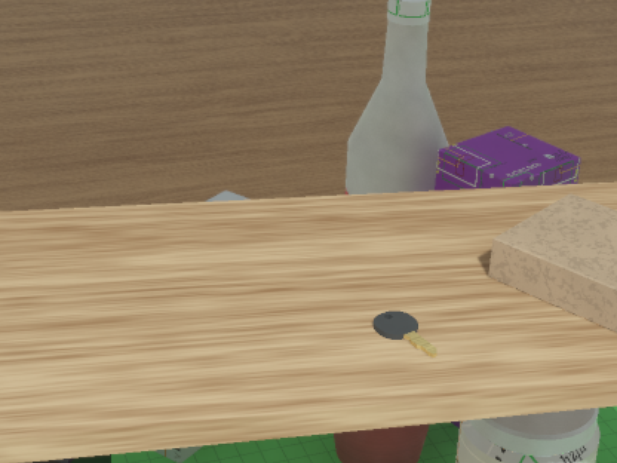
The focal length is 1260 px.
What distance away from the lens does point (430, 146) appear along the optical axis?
0.908 metres

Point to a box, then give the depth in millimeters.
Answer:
(616, 270), 607 millimeters

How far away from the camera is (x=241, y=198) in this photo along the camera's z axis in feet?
2.920

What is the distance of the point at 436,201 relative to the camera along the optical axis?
0.720 meters

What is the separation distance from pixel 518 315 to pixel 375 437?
27.3cm

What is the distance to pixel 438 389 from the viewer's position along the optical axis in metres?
0.555

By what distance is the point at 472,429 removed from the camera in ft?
2.396

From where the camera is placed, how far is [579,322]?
0.608m

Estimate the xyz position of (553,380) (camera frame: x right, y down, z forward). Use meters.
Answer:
(0.111, 0.068, 0.564)

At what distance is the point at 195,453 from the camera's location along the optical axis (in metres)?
0.903

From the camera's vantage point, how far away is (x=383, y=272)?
64.6 centimetres

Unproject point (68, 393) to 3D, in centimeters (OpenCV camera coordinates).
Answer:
(-10.2, 6.9, 54.5)
